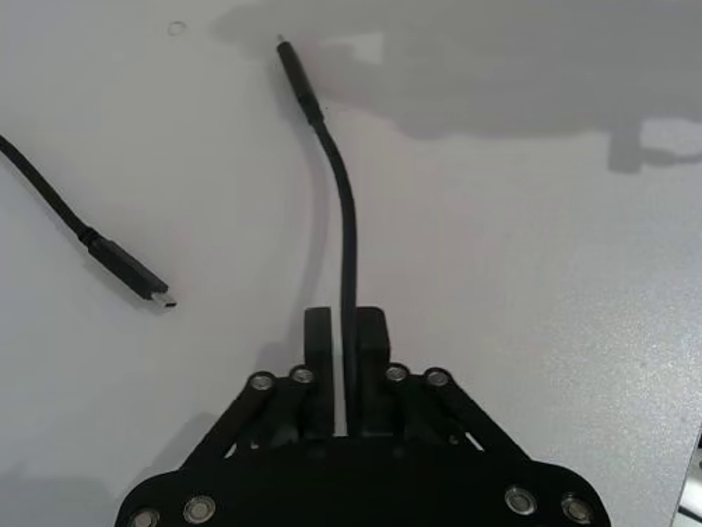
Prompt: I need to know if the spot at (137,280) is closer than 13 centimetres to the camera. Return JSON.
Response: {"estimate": false}

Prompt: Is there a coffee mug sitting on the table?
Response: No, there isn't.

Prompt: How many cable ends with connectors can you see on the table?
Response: Two connector ends

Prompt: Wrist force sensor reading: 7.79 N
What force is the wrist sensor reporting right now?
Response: The wrist sensor is reporting 7.79 N.

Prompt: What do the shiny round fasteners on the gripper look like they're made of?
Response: They look like they're made of metal.

